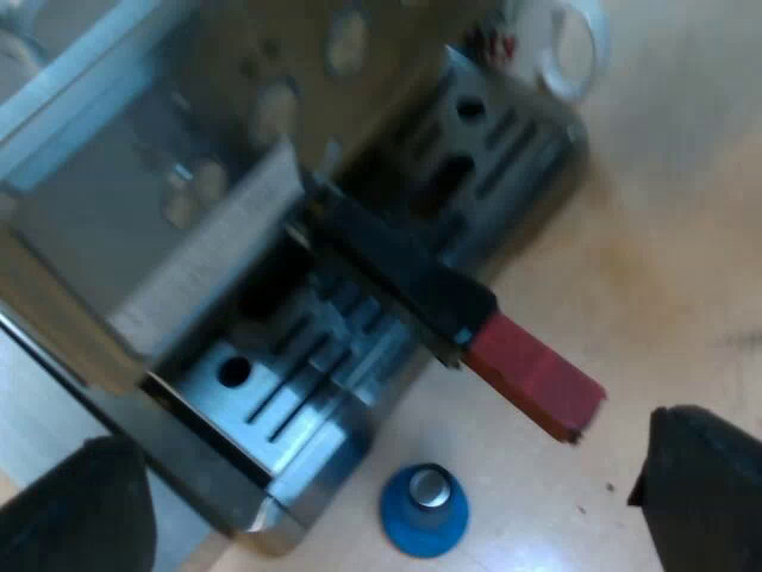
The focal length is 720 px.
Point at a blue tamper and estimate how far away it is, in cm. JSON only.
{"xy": [424, 513], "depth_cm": 35.9}
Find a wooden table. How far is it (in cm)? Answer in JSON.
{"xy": [667, 238], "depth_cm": 48.8}
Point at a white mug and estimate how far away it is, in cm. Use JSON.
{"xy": [569, 48], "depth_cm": 52.0}
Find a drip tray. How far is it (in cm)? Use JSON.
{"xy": [298, 381], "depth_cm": 38.9}
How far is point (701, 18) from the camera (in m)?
0.566
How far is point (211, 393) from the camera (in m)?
0.387
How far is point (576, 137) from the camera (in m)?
0.453
